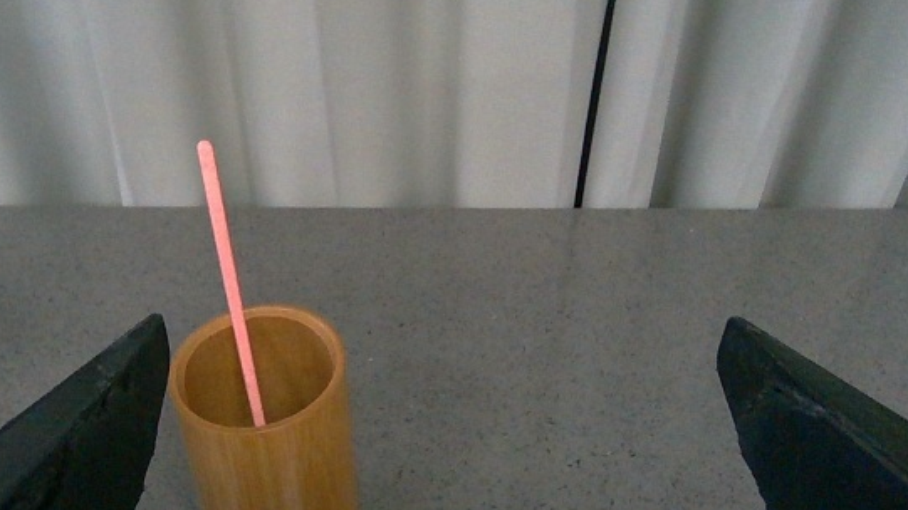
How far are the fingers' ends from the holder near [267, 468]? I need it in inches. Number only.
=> 8.2
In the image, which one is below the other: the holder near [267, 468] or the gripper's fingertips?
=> the holder near [267, 468]
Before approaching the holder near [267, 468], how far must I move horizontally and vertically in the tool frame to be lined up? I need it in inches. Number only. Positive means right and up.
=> (-2.1, -6.7)
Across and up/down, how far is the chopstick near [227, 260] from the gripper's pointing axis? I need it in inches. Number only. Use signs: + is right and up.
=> (-3.1, -4.7)
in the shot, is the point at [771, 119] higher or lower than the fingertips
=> higher
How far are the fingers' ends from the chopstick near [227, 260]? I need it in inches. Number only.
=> 9.0
